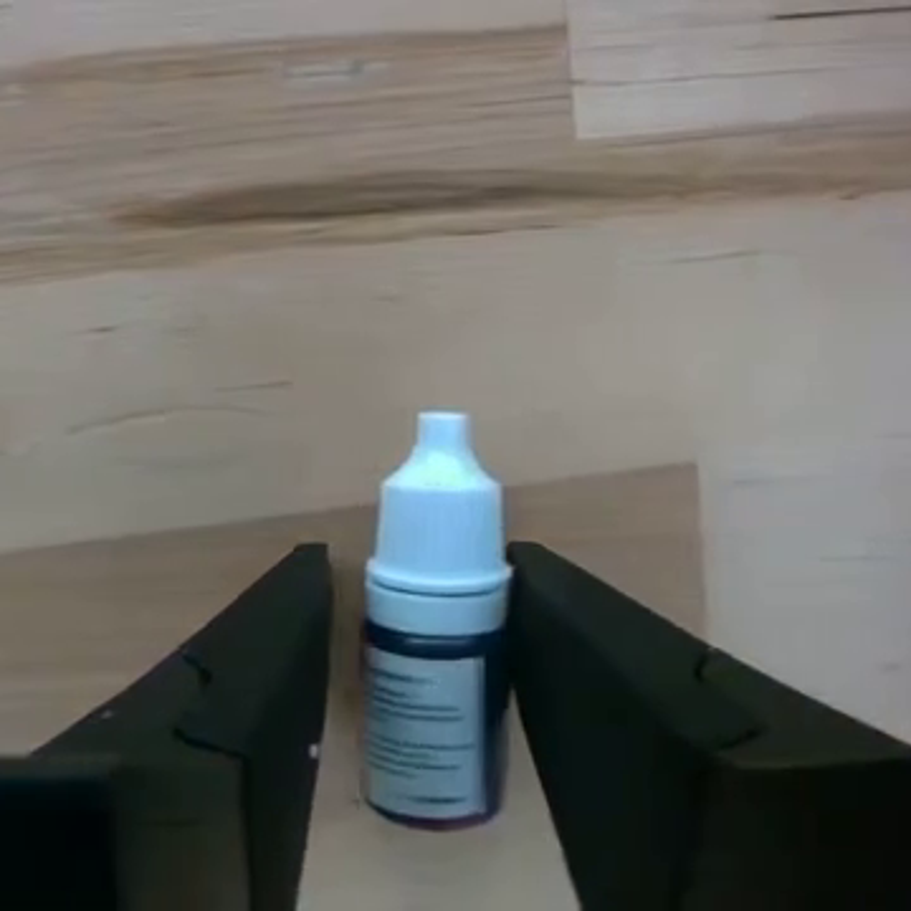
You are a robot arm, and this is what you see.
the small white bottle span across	17 millimeters
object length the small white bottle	51 millimeters
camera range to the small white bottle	100 millimeters
